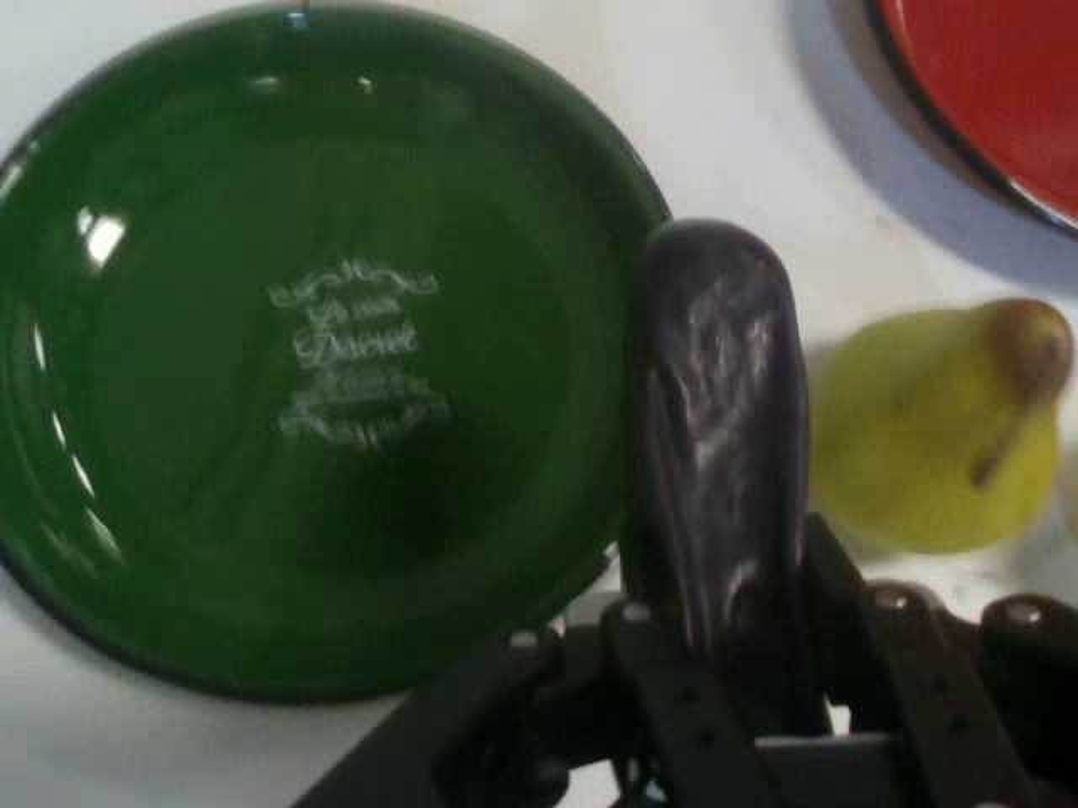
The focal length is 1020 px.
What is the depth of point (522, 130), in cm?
33.5
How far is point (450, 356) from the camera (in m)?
0.332
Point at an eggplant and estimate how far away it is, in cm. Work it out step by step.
Pixel: (716, 438)
Edge pixels: (627, 482), (805, 473)
Span in the image = √((805 − 627)² + (482 − 473)²) = 178 px
True span ≈ 3.0 cm
Depth = focal length × true span / span in the image = 1020 × 3.0 / 178 = 17.2 cm
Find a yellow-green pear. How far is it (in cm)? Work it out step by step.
Pixel: (927, 430)
Edge pixels: (939, 554), (943, 310)
Span in the image = √((943 − 939)² + (554 − 310)²) = 244 px
True span ≈ 7.0 cm
Depth = focal length × true span / span in the image = 1020 × 7.0 / 244 = 29.3 cm
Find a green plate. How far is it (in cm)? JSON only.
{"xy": [221, 507], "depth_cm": 31.3}
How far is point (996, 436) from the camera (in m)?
0.268
